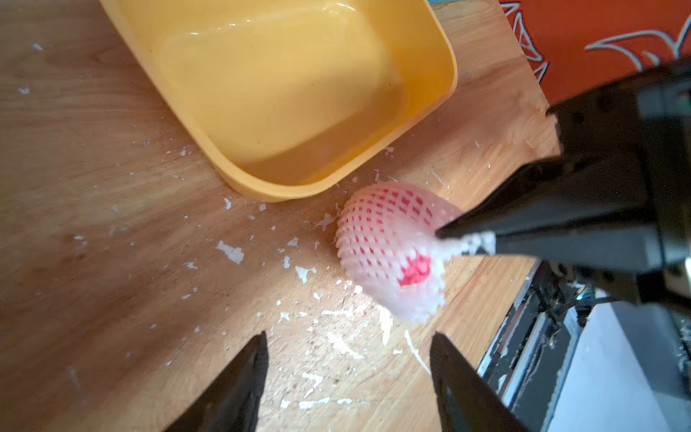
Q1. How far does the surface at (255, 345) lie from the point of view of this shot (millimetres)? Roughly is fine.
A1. The surface at (255, 345) has a depth from the camera of 84 millimetres.

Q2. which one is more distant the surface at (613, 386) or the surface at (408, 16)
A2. In this photo, of the surface at (613, 386) and the surface at (408, 16), the more distant one is the surface at (613, 386).

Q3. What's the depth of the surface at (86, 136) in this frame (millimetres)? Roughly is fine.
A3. Relative to the camera, the surface at (86, 136) sits at a depth of 146 millimetres.

